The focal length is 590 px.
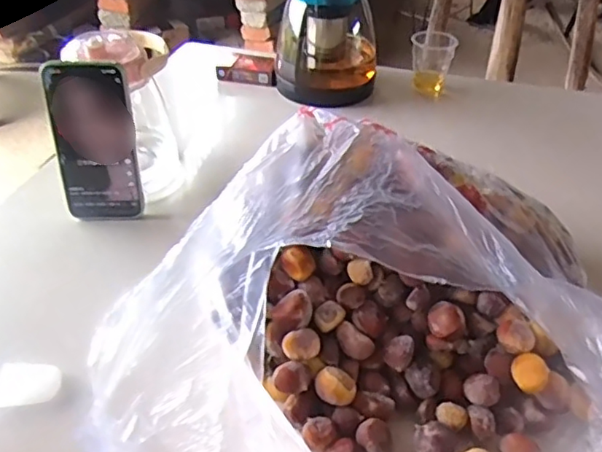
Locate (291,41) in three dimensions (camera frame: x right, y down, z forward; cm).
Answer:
(-1.4, -26.7, 85.0)

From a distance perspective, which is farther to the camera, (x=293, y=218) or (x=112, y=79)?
(x=112, y=79)

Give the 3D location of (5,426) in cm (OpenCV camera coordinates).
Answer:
(-21.8, 14.8, 43.2)

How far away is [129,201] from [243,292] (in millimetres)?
256

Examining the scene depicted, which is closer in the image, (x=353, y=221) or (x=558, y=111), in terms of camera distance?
(x=353, y=221)

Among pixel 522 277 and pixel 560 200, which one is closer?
pixel 522 277

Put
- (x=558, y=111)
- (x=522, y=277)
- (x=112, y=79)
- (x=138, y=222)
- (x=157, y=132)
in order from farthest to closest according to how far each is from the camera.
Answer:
1. (x=558, y=111)
2. (x=157, y=132)
3. (x=138, y=222)
4. (x=112, y=79)
5. (x=522, y=277)

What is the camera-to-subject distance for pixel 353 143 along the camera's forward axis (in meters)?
0.434

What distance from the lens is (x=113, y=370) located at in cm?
30.9

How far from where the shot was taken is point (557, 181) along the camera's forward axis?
0.710m

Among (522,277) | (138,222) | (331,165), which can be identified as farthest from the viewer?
(138,222)

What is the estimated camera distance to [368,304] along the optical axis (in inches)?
17.88

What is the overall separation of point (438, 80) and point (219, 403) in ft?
2.162

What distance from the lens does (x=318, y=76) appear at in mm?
861

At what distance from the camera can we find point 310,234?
356 mm

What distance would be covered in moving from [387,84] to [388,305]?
1.701 ft

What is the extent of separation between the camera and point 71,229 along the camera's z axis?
0.611 meters

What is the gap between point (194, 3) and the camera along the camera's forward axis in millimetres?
2266

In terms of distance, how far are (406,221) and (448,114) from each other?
52.0 centimetres

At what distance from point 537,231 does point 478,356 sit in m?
0.111

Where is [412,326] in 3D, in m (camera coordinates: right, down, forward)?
(0.088, 0.079, 0.459)

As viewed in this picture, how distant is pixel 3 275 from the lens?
1.838 feet

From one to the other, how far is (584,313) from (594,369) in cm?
3.2
